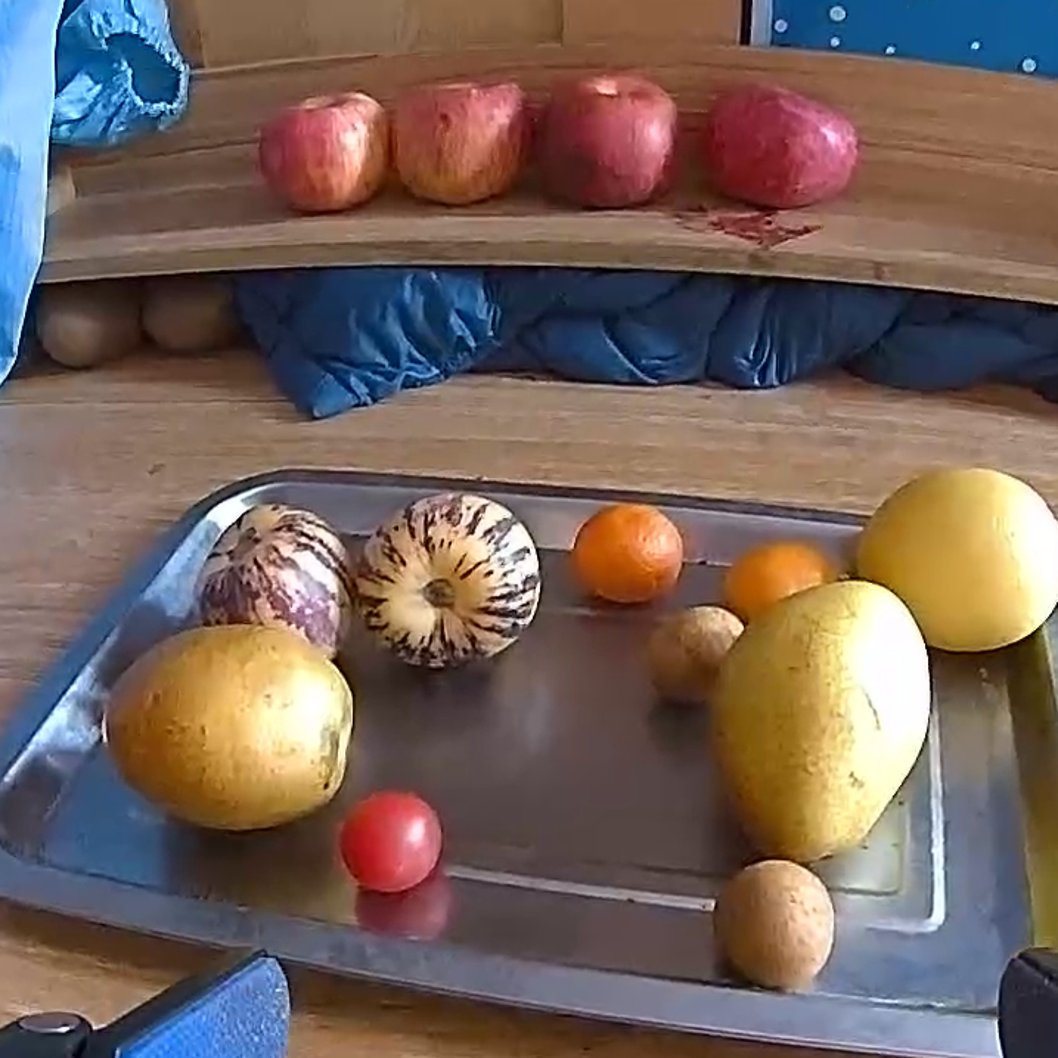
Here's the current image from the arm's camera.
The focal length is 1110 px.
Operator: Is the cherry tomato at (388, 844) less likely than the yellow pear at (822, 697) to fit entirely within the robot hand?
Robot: no
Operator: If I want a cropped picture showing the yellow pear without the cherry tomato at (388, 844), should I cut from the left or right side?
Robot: left
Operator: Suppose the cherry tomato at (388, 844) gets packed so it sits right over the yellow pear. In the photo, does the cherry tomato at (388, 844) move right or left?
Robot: right
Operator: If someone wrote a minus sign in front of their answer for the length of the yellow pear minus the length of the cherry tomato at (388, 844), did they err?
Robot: yes
